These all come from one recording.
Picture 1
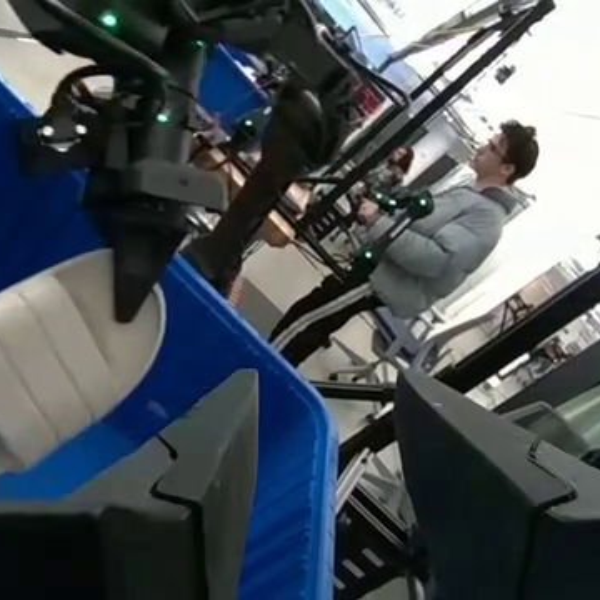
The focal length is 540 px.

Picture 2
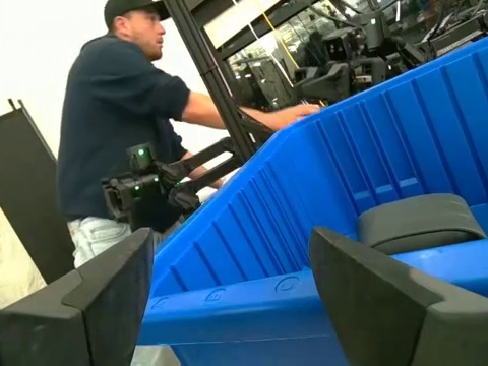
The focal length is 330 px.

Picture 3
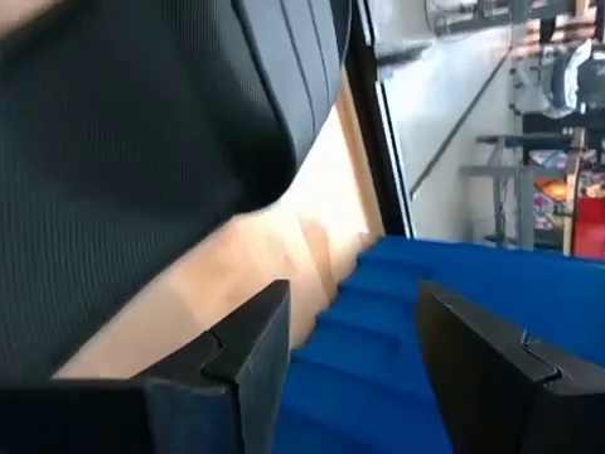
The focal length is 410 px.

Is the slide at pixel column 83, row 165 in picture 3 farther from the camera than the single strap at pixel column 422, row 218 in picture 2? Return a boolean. False
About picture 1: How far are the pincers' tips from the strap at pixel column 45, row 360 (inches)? About 10.9 in.
